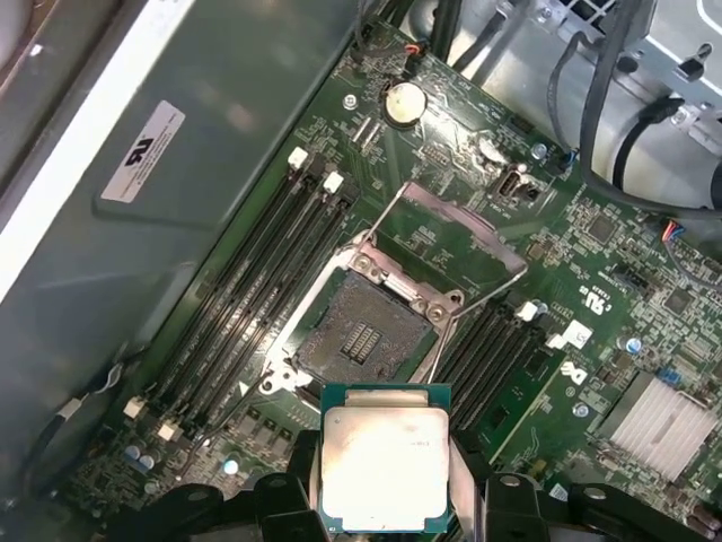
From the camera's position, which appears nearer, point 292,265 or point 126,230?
point 126,230

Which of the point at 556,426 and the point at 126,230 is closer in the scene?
the point at 126,230

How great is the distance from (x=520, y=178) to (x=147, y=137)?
179 mm

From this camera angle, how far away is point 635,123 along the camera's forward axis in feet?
0.802

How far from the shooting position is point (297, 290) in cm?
23.5

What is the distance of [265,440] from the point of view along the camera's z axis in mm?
235

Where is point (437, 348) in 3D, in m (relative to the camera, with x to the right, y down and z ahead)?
(0.041, 0.038, 0.238)

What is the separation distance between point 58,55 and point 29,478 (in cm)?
18.6

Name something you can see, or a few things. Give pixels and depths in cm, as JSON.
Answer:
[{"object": "cpu", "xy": [385, 470], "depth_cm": 15.1}, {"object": "socket", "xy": [364, 334], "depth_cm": 23.6}]

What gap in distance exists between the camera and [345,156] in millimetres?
231

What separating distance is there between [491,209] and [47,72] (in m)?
0.200

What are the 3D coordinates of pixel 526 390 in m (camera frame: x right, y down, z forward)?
(0.082, 0.055, 0.218)

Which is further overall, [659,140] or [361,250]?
[659,140]

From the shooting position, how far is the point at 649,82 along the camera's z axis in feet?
0.794

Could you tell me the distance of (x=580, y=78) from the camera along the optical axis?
0.244 meters

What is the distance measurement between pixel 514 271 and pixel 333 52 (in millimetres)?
146

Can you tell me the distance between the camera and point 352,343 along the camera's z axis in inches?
9.31

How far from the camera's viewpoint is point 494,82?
24.4cm
